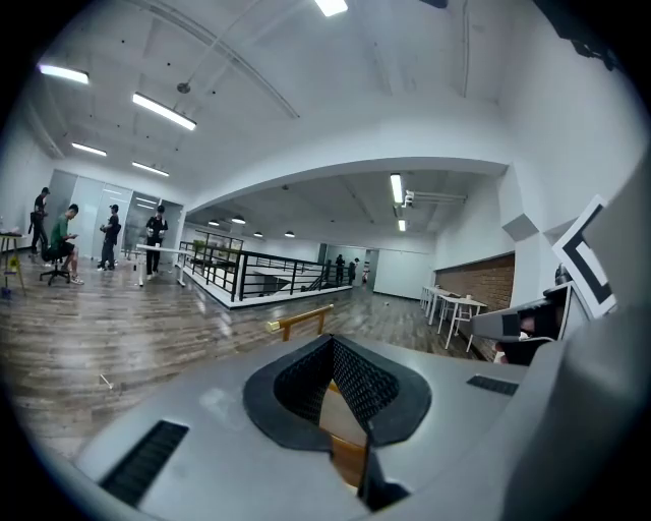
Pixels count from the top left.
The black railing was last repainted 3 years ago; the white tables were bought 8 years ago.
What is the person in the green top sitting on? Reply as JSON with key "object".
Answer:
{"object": "chair"}
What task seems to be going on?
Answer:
Gripping a wooden object
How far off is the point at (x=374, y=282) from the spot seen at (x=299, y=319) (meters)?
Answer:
Approx. 5.8 metres.
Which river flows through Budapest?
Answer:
The Danube flows through Budapest.
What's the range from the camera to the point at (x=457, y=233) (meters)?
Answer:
Approx. 3.1 metres.
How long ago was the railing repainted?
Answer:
The railing was last repainted 3 years ago.
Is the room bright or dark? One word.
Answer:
Bright
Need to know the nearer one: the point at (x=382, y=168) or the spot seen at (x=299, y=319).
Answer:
The spot seen at (x=299, y=319).
